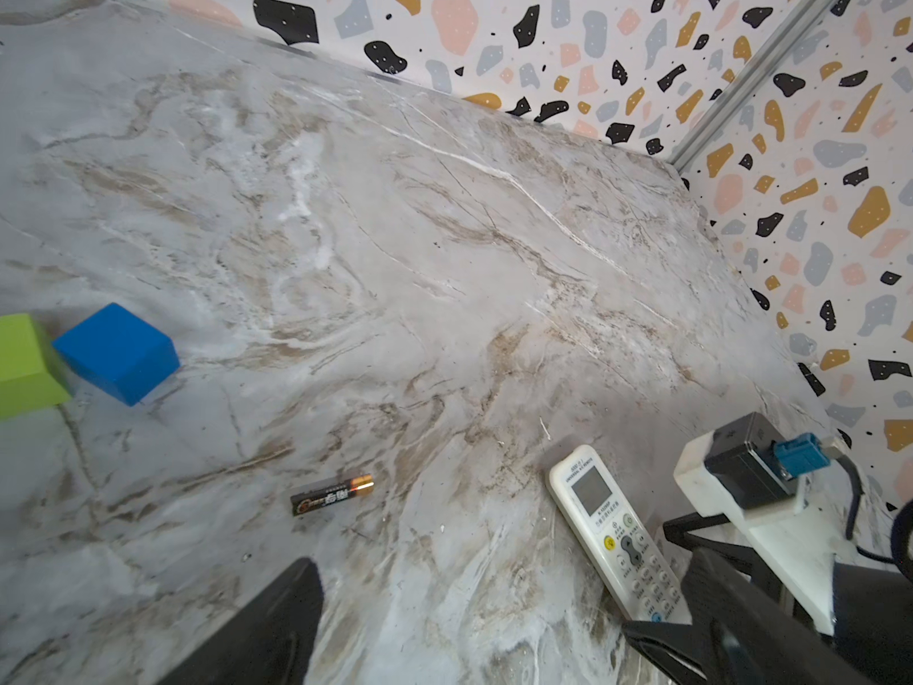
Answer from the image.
Query: Would the blue cube located at x=116, y=353 remain out ahead of the end effector after it moves 20 centimeters forward? Write 1 for yes and 0 for no.
Result: 0
Query: My fingers vs the blue cube located at x=116, y=353: how far apart, left to right? Roughly is fine.
Result: I need to move sideways to line up with the blue cube located at x=116, y=353, and the move is 18 centimeters to the left.
